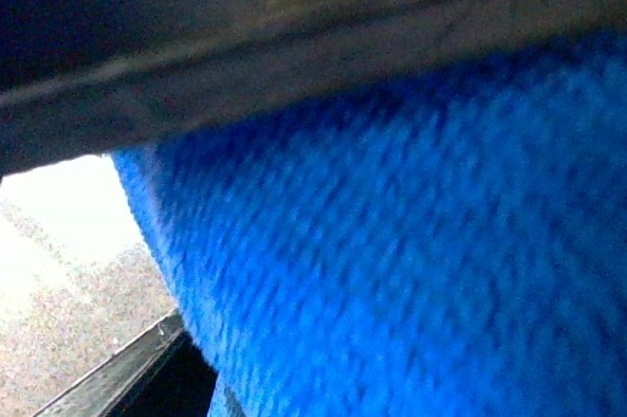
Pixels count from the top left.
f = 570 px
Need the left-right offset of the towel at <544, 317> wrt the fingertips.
Right by 0.2 in
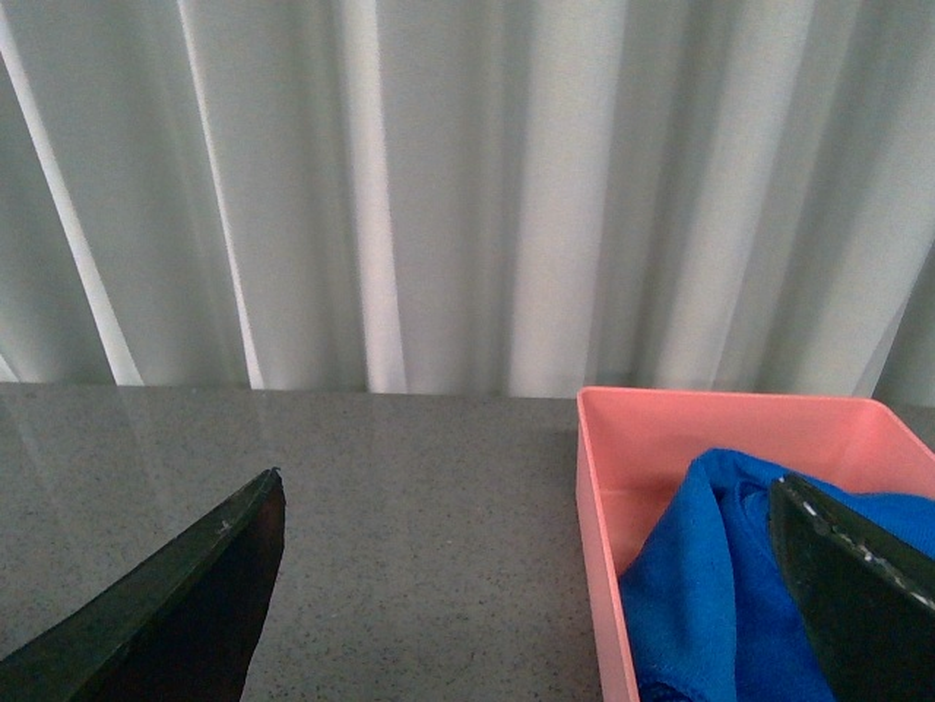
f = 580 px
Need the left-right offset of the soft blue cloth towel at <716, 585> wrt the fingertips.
Right by 5.2 in
